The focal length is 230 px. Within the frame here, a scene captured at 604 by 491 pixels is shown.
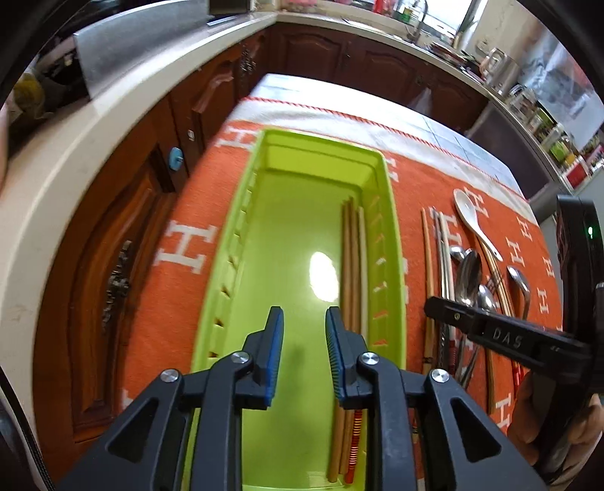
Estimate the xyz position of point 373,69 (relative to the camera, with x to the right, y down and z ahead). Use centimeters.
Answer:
(32.4, -82.7, 74.0)

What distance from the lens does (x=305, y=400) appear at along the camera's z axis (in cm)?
13.8

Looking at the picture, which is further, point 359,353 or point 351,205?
point 351,205

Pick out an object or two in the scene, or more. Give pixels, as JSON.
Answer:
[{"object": "cream counter", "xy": [57, 159]}, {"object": "lime-green tray", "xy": [242, 242]}]

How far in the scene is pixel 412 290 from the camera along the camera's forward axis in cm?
19.1

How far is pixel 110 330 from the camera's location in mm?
189

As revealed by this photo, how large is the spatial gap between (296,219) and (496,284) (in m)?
0.256

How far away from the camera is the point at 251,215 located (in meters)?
0.190

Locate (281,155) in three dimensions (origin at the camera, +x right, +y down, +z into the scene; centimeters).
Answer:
(-1.9, -9.8, 21.0)

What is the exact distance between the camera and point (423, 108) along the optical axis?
0.846m

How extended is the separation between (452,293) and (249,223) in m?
0.200

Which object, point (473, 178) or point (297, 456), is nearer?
point (297, 456)

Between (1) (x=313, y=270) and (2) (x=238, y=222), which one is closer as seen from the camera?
(2) (x=238, y=222)

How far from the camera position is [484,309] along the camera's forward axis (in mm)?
184

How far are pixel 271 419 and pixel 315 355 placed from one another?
0.057 metres

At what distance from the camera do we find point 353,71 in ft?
2.508

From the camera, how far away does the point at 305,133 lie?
0.631 feet

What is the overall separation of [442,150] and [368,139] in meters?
0.159
